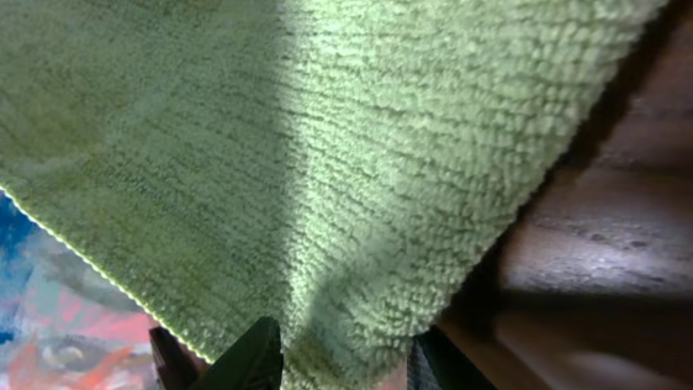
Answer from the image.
camera-to-point (x=106, y=167) distance: 12.6 cm
estimated depth of point (x=580, y=322): 6.7 cm
depth of point (x=354, y=296): 8.4 cm
closer one (point (x=557, y=78), point (x=275, y=186)): point (x=557, y=78)
sensor-to-point (x=422, y=42) distance: 7.4 cm
lens-to-point (x=470, y=256) distance: 7.1 cm
point (x=580, y=322) / point (x=557, y=78) distance: 4.0 cm
